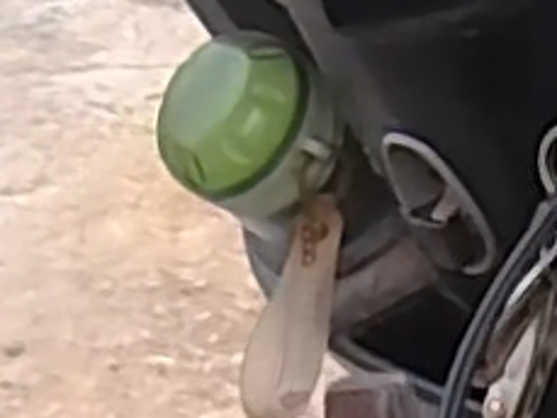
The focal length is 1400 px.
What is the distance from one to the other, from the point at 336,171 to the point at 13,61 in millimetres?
2345

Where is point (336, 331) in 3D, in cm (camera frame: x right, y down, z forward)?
(2.3, 4.9, 56.3)

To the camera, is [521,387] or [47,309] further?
[47,309]

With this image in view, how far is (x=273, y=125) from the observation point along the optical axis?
0.532m

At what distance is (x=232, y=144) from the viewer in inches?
20.96

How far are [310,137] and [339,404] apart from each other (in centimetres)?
30.7

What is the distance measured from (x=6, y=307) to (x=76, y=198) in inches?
15.19

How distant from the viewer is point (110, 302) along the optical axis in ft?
6.529

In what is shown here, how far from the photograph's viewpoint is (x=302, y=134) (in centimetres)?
53.5

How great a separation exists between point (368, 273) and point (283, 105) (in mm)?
80

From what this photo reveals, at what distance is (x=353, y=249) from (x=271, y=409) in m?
0.072

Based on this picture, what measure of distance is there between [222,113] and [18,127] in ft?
6.684

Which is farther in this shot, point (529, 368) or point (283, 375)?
point (283, 375)

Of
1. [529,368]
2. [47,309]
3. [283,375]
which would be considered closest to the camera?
[529,368]

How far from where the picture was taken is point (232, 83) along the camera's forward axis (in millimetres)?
542

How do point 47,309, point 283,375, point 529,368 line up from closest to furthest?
1. point 529,368
2. point 283,375
3. point 47,309

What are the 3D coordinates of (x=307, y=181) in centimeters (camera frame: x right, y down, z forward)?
(1.1, -1.1, 54.7)

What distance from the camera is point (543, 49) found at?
42.3cm

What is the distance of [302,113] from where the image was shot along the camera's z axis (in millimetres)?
534

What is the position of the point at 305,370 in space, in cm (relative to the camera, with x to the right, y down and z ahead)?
(1.0, 6.4, 55.7)

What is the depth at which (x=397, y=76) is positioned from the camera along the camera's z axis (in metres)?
0.443

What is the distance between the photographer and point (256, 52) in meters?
0.544
